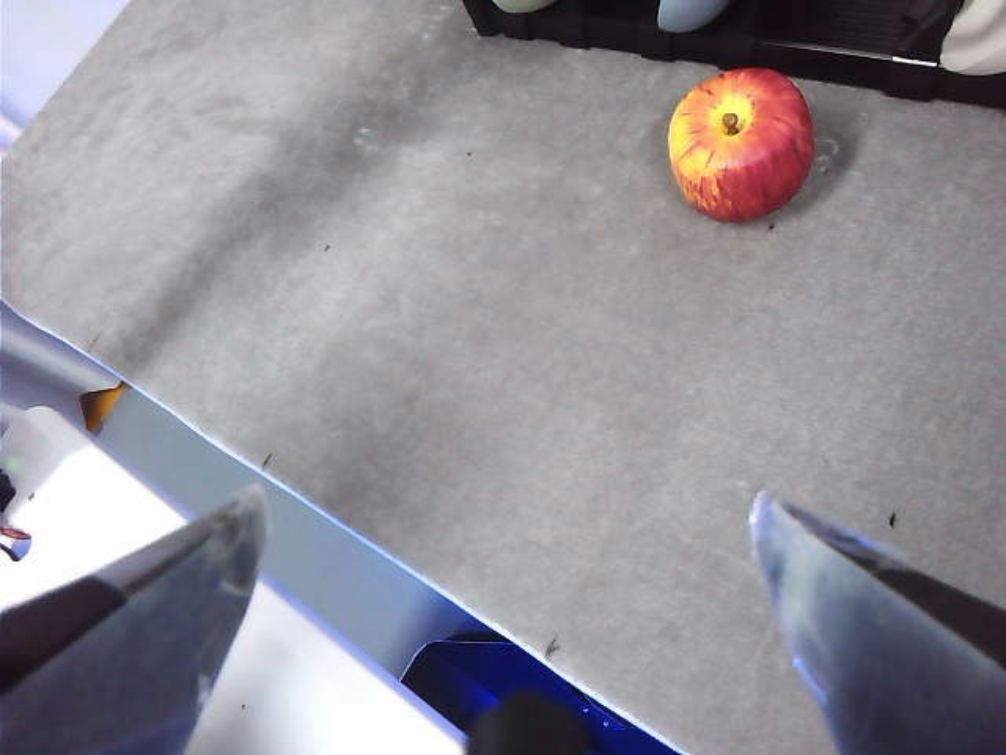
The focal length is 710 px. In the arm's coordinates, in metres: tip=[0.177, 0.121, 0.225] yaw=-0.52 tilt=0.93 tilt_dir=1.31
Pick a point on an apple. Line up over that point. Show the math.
Apple: at (742, 126)
Going straight down, the gripper lands at: (670, 666)
Gap right in the image ≈ 0.068 m
Gap up in the image ≈ 0.232 m
Image right, in the arm's axes = (cos(yaw), sin(yaw)) = (cos(-0.52), sin(-0.52)) = (0.868, -0.497)
Image up, in the arm's axes = (-sin(yaw), cos(yaw)) = (0.497, 0.868)
Move = gap right × image right + gap up × image up = 0.068 × (0.868, -0.497) + 0.232 × (0.497, 0.868) = (0.174, 0.168) m
Target = tip + move = (0.177, 0.121) + (0.174, 0.168) = (0.351, 0.289) m
Length of the move = √(0.174² + 0.168²) = 0.242 m
Lined up to begin with (within 0.02 m)? 0.242 ≥ 0.02, so no
